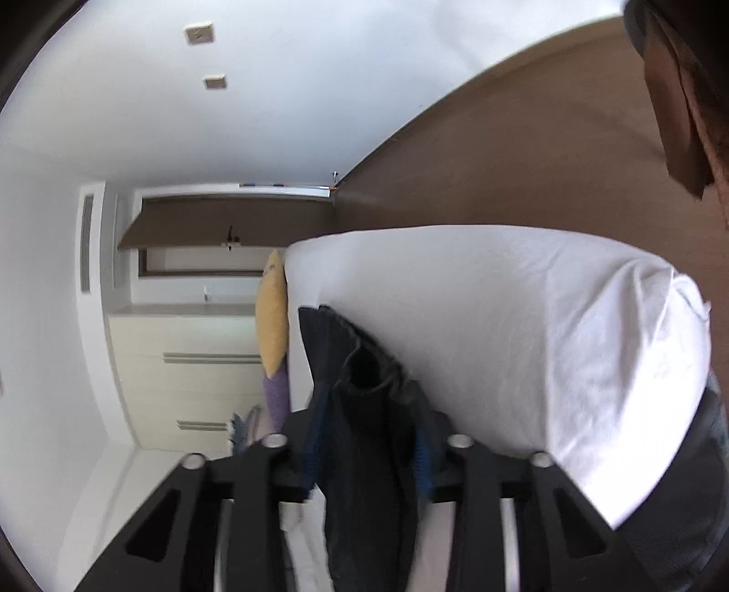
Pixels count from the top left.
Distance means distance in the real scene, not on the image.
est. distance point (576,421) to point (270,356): 1.185 m.
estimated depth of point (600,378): 0.076 m.
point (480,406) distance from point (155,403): 3.494 m.
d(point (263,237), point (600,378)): 2.862 m.
